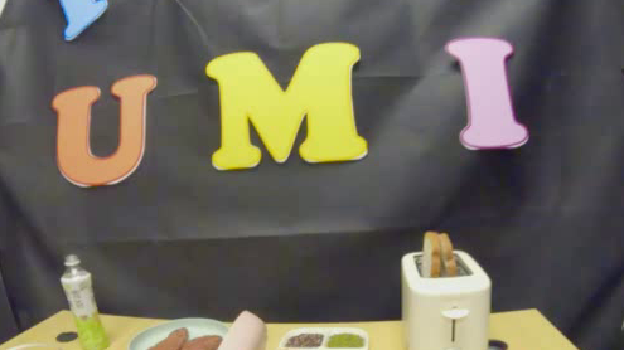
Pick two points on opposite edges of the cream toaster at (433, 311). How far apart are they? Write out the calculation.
Physical size ≈ 12.9 cm
Edges: (403, 312), (489, 310)
Size in pixels = √((489 - 403)² + (312 - 310)²) = 86 px
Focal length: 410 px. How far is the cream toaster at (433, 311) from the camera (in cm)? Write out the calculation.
Depth = focal length · physical size / size in pixels = 410 · 12.9 / 86 = 61.5 cm
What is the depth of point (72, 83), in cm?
80.6
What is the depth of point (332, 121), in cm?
86.7
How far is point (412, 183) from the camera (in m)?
0.883
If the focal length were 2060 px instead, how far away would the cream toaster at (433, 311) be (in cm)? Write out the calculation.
Depth = focal length · physical size / size in pixels = 2060 · 12.9 / 86 = 309.0 cm
